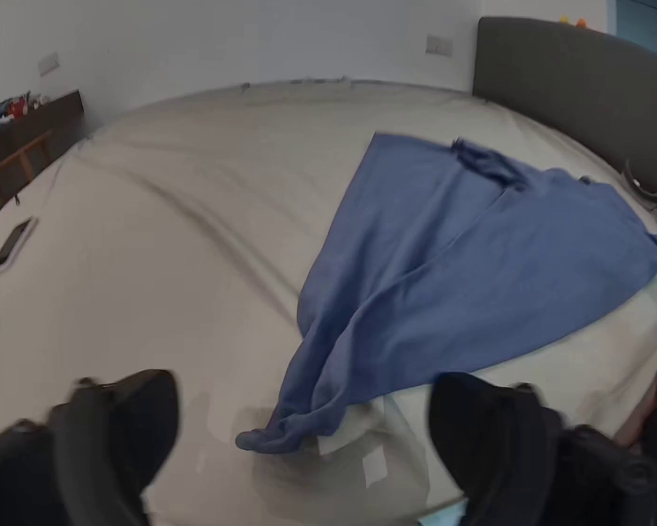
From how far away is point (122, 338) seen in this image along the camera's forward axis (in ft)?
0.531

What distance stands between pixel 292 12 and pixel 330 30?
0.202m

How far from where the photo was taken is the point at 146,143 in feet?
1.574

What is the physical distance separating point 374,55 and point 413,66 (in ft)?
0.751

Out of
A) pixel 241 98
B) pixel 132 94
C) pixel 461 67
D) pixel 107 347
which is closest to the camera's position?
pixel 107 347

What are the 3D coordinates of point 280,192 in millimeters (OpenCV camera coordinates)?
(-56, -82, 300)

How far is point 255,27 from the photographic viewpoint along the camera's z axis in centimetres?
88.1

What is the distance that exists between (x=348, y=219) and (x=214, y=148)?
1.007ft

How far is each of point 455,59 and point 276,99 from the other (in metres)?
1.176

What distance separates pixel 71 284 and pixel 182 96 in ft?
3.832

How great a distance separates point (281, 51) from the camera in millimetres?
995

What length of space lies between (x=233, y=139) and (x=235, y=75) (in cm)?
93.6

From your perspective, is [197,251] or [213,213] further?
[213,213]

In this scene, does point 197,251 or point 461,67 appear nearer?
point 197,251

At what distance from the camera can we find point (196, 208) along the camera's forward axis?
27.8 cm

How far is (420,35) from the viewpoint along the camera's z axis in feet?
3.298

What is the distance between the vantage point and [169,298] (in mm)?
193

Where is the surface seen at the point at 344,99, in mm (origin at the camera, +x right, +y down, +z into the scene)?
(54, -458, 663)

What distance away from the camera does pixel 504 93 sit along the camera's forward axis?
39.36 inches

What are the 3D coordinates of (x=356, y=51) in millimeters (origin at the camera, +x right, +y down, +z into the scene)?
(164, -1039, 1048)

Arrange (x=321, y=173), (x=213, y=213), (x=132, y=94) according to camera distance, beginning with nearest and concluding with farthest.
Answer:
(x=213, y=213) < (x=321, y=173) < (x=132, y=94)

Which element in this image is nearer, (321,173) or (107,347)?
(107,347)

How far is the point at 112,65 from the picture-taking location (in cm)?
78.1
